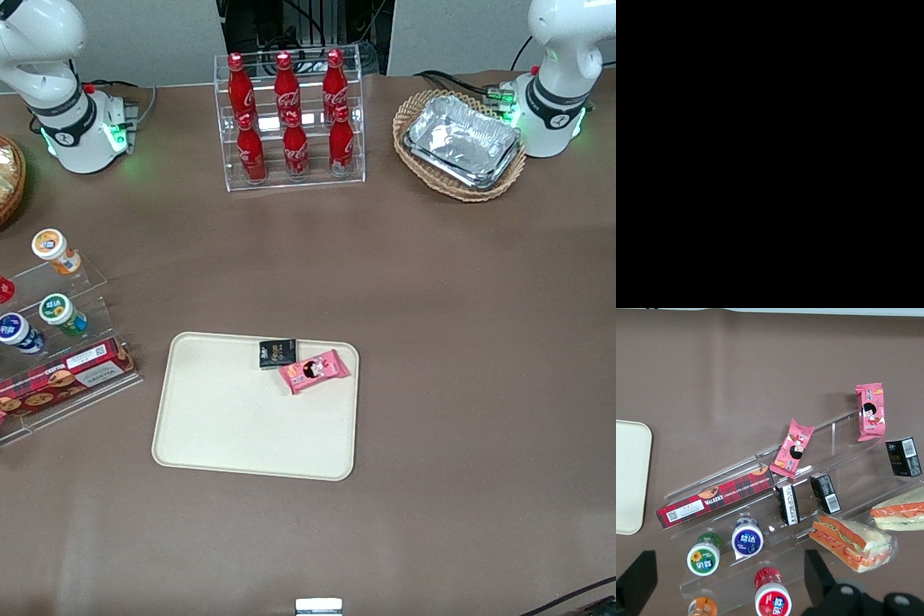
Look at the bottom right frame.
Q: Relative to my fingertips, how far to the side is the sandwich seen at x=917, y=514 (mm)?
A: 281 millimetres right.
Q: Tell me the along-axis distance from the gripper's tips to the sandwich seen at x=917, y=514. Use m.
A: 0.244 metres.
